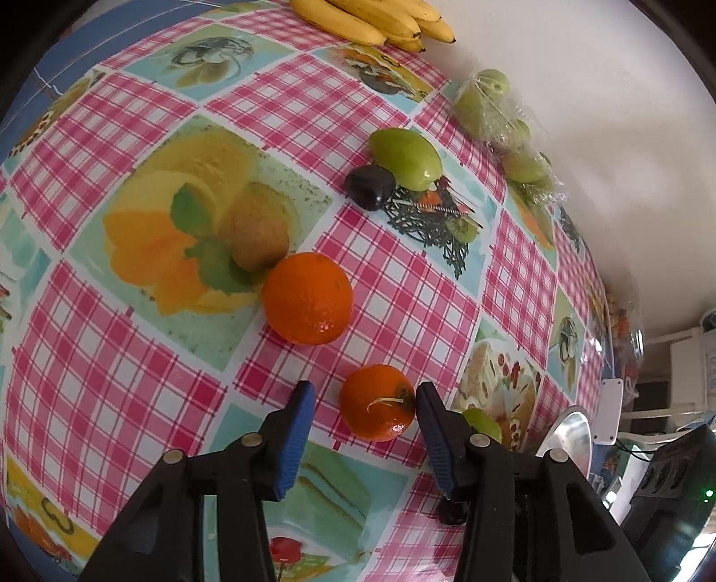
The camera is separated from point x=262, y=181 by 14 cm.
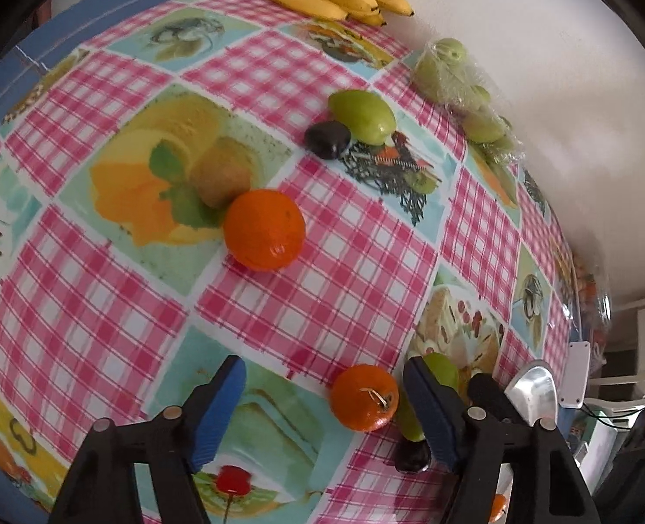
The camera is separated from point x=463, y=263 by 21 cm.
